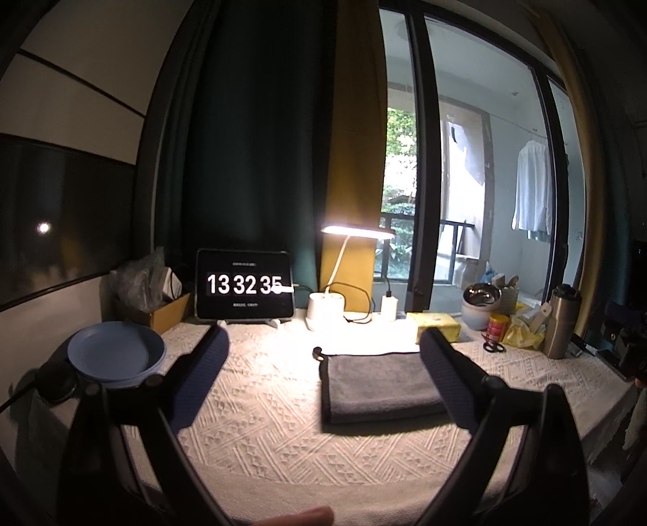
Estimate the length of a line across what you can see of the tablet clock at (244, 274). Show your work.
Physical size ≈ 17.6 cm
Opposite edges: (244, 320), (245, 250)
Size in pixels = sqrt((245 - 244)^2 + (320 - 250)^2) = 70 px
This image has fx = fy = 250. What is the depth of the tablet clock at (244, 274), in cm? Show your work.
Depth = focal length * physical size / size in pixels = 250 * 17.6 / 70 = 62.9 cm
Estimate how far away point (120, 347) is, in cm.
33.2
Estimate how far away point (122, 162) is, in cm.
39.7
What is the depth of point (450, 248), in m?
2.351
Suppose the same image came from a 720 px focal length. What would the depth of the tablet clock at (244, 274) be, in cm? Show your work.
Depth = focal length * physical size / size in pixels = 720 * 17.6 / 70 = 181.0 cm
